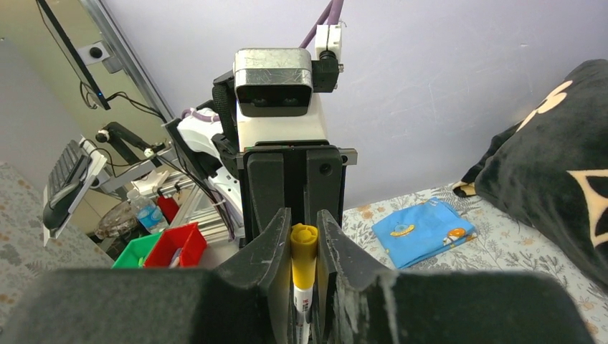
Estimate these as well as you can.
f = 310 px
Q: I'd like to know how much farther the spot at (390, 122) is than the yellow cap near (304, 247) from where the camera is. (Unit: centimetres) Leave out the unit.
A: 64.2
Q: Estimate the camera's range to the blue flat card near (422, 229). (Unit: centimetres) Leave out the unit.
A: 68.1
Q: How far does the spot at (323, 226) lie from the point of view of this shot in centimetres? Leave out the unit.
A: 11.3
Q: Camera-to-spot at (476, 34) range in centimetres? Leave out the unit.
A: 65.4
